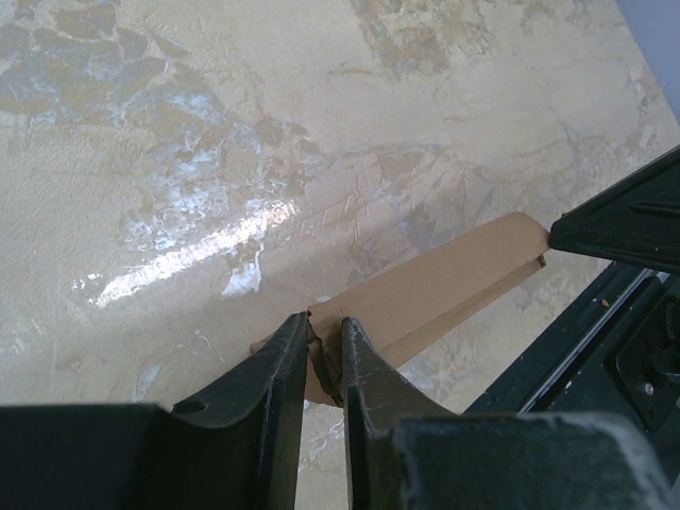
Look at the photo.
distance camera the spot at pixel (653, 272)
About 39.8cm.
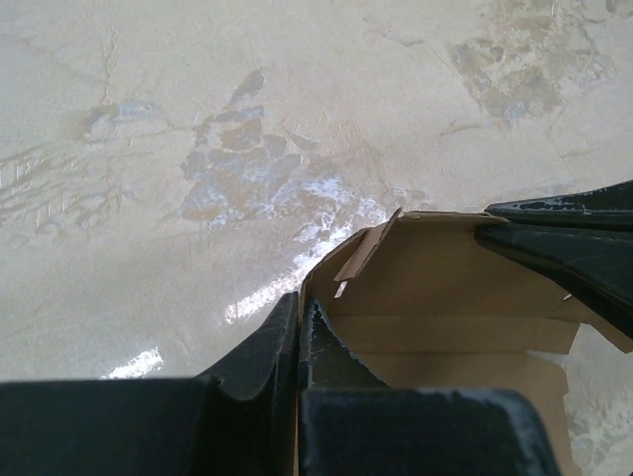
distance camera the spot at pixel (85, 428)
About 3.2cm.
